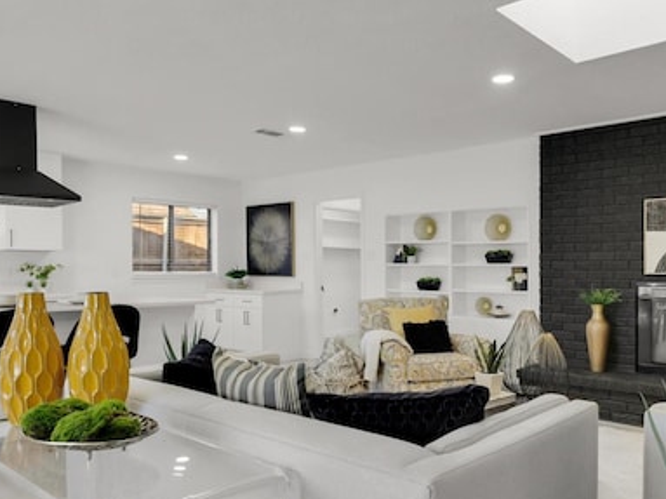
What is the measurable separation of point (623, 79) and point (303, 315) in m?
4.81

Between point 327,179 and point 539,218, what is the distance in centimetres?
281

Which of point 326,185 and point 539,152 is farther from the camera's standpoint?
point 326,185

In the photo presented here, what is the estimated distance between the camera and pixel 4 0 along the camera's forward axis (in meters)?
2.68

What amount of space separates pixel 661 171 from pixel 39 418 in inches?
173

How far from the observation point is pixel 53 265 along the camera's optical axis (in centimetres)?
645

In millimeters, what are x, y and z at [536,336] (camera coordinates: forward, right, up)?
(4766, 1687, -720)

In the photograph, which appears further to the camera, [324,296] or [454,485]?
[324,296]

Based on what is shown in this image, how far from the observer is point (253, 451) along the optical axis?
153cm

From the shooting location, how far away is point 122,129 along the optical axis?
16.7 ft

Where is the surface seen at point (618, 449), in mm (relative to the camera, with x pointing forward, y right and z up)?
(3638, 1841, -1290)

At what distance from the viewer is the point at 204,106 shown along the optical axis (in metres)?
4.37

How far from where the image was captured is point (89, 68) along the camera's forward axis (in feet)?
11.7

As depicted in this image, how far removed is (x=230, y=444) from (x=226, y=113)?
11.0ft

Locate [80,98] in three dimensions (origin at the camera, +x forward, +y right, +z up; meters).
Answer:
(4.18, -1.65, 1.00)

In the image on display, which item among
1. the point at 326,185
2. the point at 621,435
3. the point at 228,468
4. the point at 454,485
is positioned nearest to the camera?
the point at 454,485

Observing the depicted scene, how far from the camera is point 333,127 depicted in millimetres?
4956

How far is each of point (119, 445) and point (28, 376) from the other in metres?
0.51

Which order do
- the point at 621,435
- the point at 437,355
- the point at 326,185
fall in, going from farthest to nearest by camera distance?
1. the point at 326,185
2. the point at 437,355
3. the point at 621,435

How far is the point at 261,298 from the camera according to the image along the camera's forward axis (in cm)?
710

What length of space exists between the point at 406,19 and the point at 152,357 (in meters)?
3.39

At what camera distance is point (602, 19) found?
10.2 feet

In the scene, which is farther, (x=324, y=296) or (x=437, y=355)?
(x=324, y=296)
